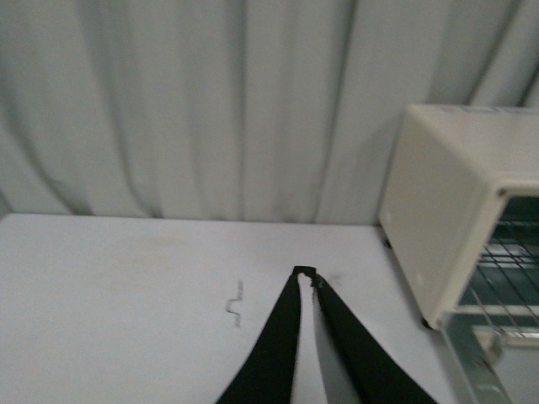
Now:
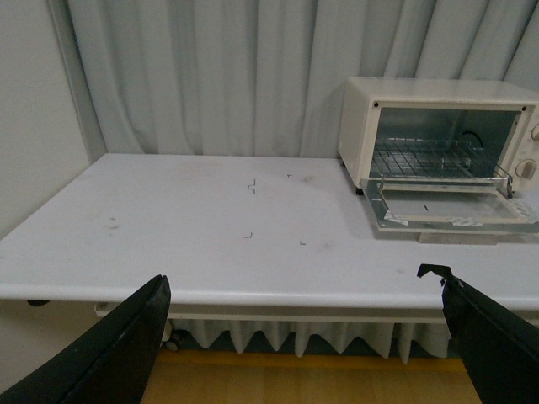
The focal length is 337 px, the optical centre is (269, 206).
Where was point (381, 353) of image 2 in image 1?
hidden
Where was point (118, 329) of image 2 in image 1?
on the gripper
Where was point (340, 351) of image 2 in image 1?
hidden
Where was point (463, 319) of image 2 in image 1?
on the gripper
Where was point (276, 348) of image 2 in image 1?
hidden
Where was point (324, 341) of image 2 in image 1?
hidden
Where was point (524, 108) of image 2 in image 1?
out of view
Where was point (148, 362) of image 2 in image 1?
on the gripper
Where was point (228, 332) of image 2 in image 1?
hidden
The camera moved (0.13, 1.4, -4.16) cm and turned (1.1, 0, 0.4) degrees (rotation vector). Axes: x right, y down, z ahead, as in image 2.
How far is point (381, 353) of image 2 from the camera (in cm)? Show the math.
Same point in image 1: hidden, so can't triangulate
Depth by eye ≈ 96.1 cm
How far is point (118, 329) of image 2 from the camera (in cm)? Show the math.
Same point in image 1: it moves with the camera, so can't triangulate
Depth by eye ≈ 7.6 cm
